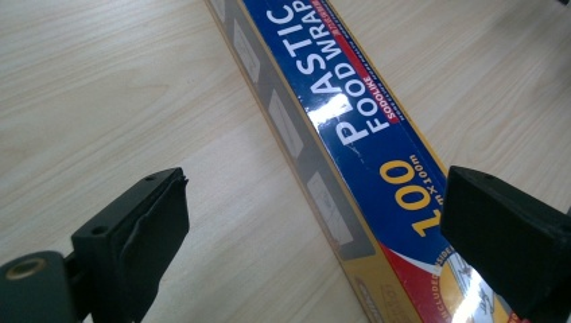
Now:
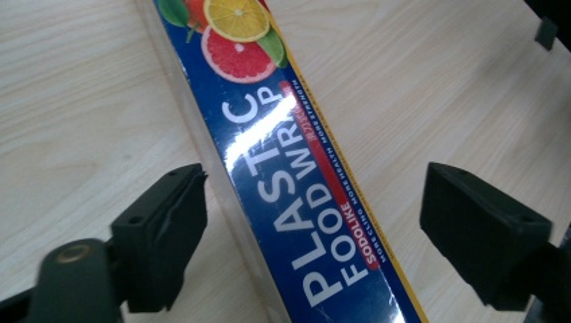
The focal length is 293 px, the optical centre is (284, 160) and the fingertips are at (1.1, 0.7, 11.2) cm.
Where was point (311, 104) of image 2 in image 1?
[335, 14]
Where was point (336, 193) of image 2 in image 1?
[358, 70]
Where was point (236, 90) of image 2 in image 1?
[276, 2]
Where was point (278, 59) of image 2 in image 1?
out of view
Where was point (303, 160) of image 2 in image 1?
[331, 47]
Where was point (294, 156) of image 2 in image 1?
[323, 45]
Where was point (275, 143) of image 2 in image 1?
[308, 36]
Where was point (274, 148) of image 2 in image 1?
[307, 39]
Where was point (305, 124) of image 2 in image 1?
[330, 24]
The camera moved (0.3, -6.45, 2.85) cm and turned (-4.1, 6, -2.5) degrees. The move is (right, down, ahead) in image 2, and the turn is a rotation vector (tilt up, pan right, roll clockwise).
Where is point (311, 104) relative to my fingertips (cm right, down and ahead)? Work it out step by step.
Same point in image 1: (335, 14)
Lens distortion: small
Corrected for the turn = (335, 14) rotated by (4.1, -6, 2.5) degrees = (312, -9)
Shift in y = -9 - 104 = -113 px
Pixels from centre = -9 - 160 = -169 px
Depth = (focal length * move down - pixels from centre * move ahead) / shift = (293 * (-6.45) - (-169) * 2.85) / (-113) = (-1889.85 - (-481.65)) / (-113) = -1408.2 / (-113) = 12.5 cm
Right of the camera = (x - centre x) * depth / focal length = (311 - 284) * 12.5 / 293 = 1.2 cm
Down from the camera = (y - centre y) * depth / focal length = (104 - 160) * 12.5 / 293 = -2.4 cm
From the fingertips = (right, down, depth) - fingertips = (1.2, -2.4, 12.5) - (1.1, 0.7, 11.2) = (0.1, -3.1, 1.3) cm
Would closing now pinch that exact spot? no
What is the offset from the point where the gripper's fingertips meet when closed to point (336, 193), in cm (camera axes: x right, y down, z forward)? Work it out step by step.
Same point in image 1: (358, 70)
Lens distortion: small
Corrected for the turn = (358, 70) rotated by (4.1, -6, 2.5) degrees = (332, 51)
Shift in y = 51 - 193 = -142 px
Pixels from centre = 51 - 160 = -109 px
Depth = (focal length * move down - pixels from centre * move ahead) / shift = (293 * (-6.45) - (-109) * 2.85) / (-142) = (-1889.85 - (-310.65)) / (-142) = -1579.2 / (-142) = 11.1 cm
Right of the camera = (x - centre x) * depth / focal length = (336 - 284) * 11.1 / 293 = 2.0 cm
Down from the camera = (y - centre y) * depth / focal length = (193 - 160) * 11.1 / 293 = 1.3 cm
From the fingertips = (right, down, depth) - fingertips = (2.0, 1.3, 11.1) - (1.1, 0.7, 11.2) = (0.9, 0.6, -0.1) cm
Would closing now pinch that exact spot? yes
